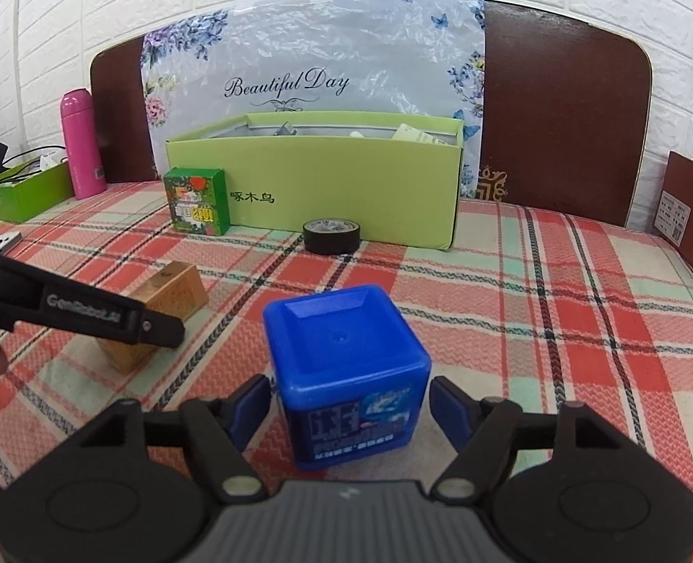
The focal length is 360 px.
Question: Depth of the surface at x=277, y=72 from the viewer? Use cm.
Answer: 39.8 centimetres

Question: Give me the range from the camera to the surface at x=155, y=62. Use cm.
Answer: 42.0 centimetres

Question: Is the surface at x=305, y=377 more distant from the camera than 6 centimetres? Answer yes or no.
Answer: Yes

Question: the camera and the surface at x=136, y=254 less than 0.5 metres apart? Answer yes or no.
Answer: Yes

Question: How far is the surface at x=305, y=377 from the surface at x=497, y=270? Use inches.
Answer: 8.5 inches

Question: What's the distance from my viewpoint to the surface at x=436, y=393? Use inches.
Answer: 4.6 inches

